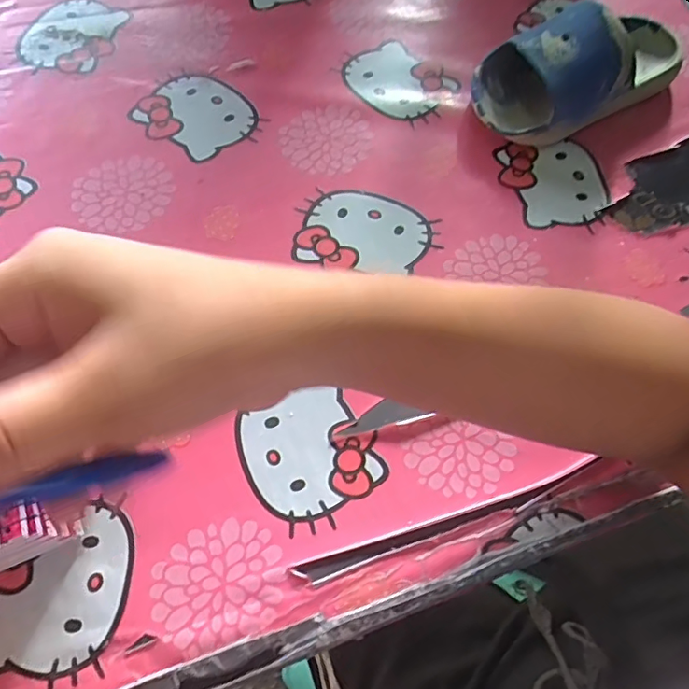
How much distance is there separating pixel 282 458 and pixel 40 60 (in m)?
0.36

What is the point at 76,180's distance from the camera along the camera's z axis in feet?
1.19

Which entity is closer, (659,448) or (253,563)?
(659,448)

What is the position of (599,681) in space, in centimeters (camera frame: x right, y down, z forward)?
(15.3, 20.3, 32.0)

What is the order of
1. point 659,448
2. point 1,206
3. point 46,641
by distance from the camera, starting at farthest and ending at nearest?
1. point 1,206
2. point 46,641
3. point 659,448

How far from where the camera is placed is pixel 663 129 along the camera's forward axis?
415 millimetres

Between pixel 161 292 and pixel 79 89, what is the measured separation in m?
0.35

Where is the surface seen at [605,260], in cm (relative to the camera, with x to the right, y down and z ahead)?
(17.7, -5.7, 35.9)

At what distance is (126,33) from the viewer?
1.381ft

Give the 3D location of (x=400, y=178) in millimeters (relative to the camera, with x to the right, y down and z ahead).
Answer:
(40, -118, 377)

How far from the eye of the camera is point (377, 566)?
27.6cm

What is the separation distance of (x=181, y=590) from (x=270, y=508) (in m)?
0.06

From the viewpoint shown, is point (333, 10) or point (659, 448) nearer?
point (659, 448)

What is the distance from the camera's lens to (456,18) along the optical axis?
1.474ft

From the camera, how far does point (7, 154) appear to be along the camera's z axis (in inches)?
14.51

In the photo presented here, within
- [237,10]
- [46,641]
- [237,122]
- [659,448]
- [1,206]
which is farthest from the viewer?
[237,10]

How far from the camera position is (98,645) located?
0.26 m

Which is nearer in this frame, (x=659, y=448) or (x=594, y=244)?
(x=659, y=448)

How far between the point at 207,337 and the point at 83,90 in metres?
0.36

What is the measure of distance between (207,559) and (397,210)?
247mm

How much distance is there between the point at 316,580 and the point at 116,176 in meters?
0.29

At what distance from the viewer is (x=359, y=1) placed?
44.9 centimetres

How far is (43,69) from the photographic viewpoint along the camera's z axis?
401mm
